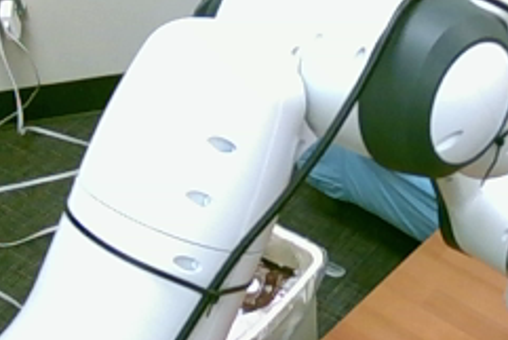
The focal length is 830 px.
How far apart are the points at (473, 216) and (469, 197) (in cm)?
2.0
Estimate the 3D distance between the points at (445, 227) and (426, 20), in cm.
44.1
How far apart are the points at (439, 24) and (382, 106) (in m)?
0.051
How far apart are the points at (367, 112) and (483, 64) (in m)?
0.065
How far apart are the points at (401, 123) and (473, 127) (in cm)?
3.9
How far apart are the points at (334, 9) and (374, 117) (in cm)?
6.7
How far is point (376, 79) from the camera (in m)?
0.428
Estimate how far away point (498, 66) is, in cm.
43.5
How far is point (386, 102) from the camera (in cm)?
42.6
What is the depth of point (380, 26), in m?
0.434
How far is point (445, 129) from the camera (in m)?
0.430
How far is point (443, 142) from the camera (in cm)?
43.5
